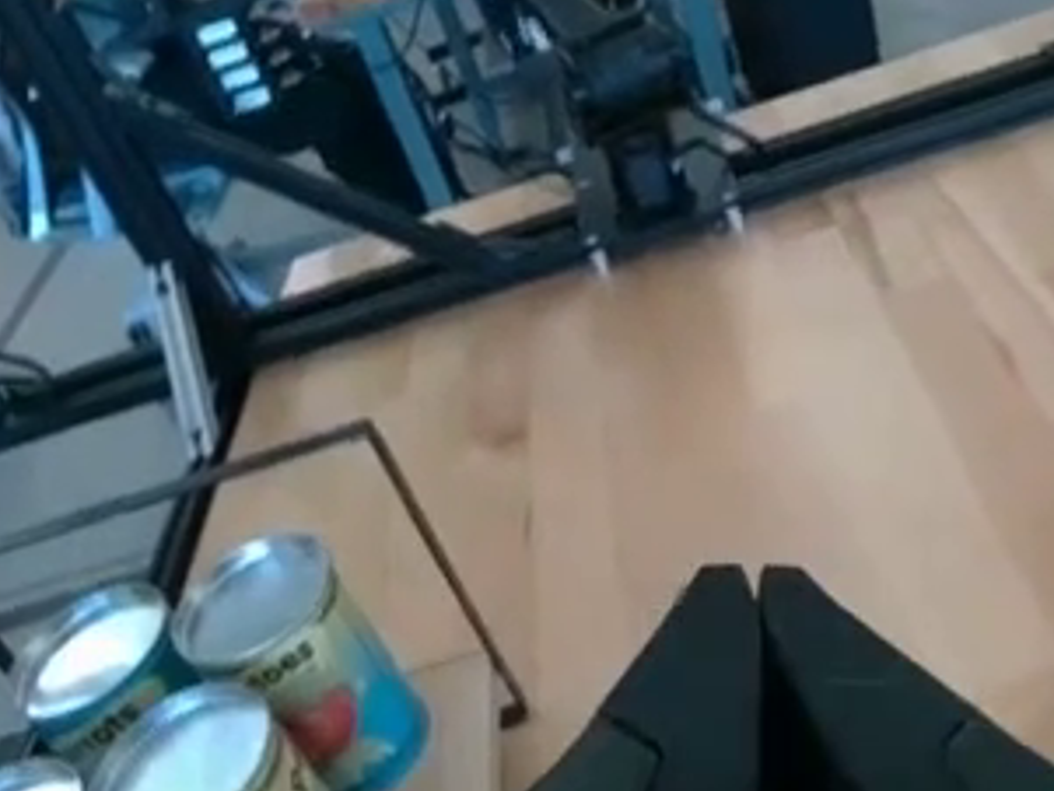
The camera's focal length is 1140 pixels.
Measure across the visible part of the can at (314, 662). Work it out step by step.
True span: about 11.4 cm
Endpoints: (220, 568), (416, 764)
Apparent span = sqrt((416 - 220)^2 + (764 - 568)^2) = 277 px
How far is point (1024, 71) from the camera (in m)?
0.88
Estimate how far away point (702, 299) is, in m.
0.79
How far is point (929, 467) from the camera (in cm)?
59.4
